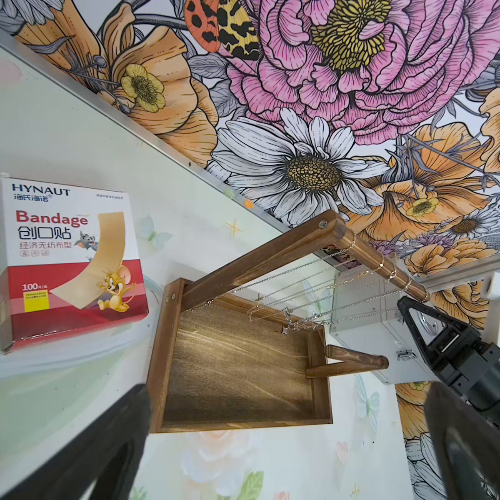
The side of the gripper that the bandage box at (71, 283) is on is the left.
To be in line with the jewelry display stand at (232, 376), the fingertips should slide 82 mm to the left.
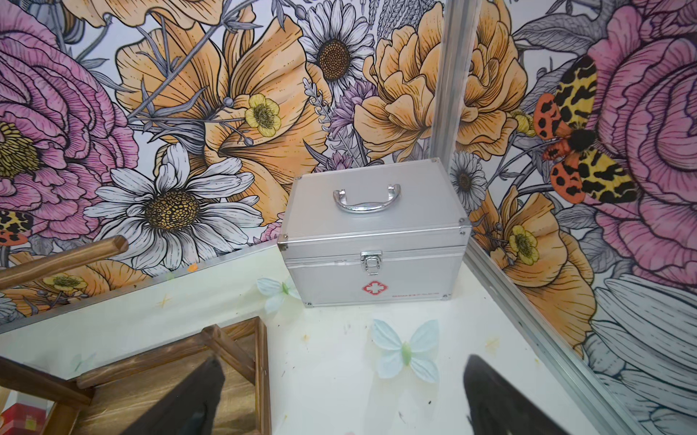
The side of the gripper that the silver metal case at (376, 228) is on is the right.
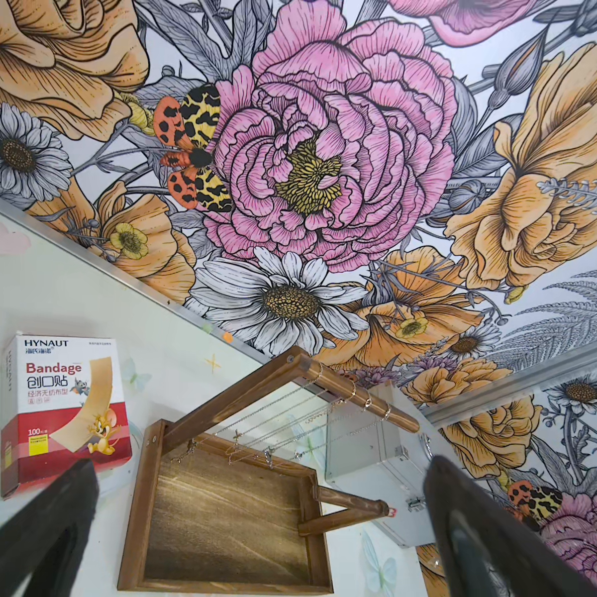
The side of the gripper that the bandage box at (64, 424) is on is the left.
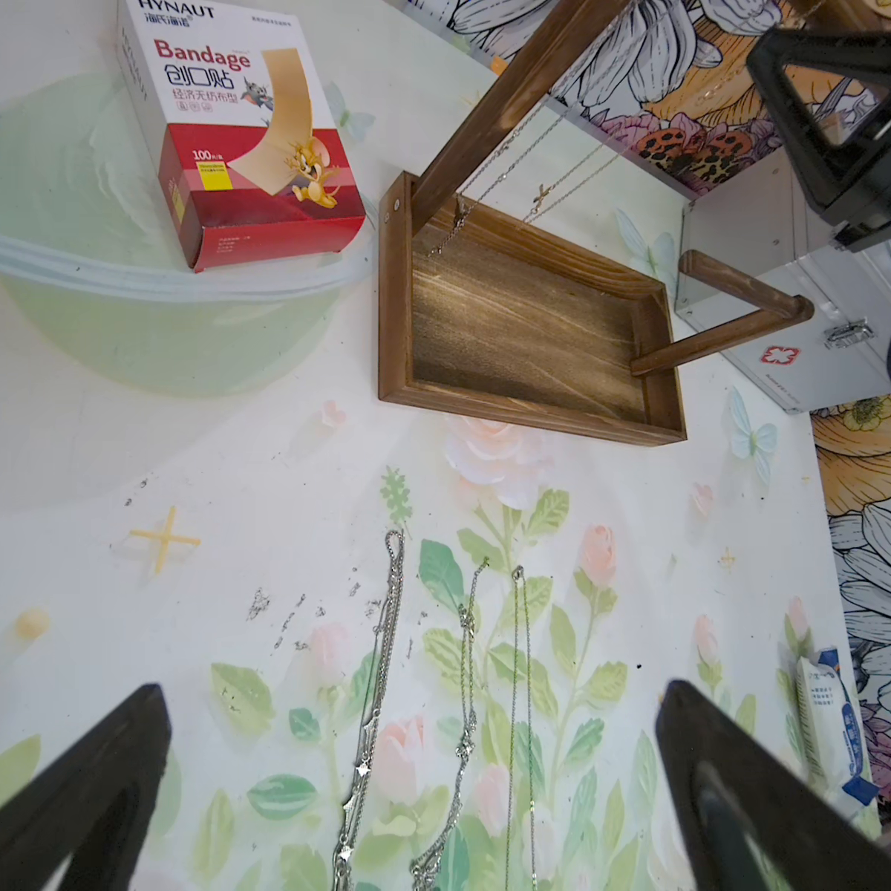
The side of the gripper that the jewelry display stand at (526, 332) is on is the right.
